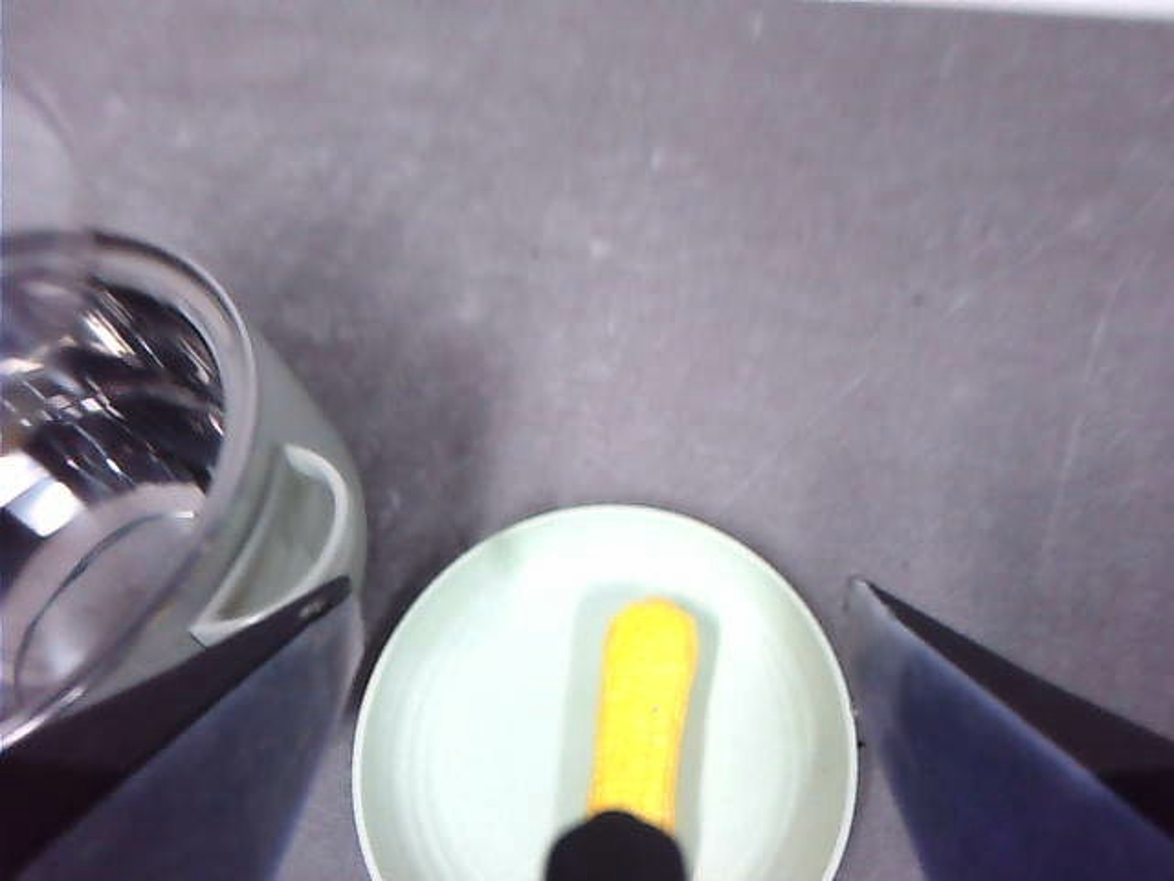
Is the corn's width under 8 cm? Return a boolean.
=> true
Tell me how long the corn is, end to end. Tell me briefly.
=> Looks like 8.2 cm.
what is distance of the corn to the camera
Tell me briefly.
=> 33.2 cm.
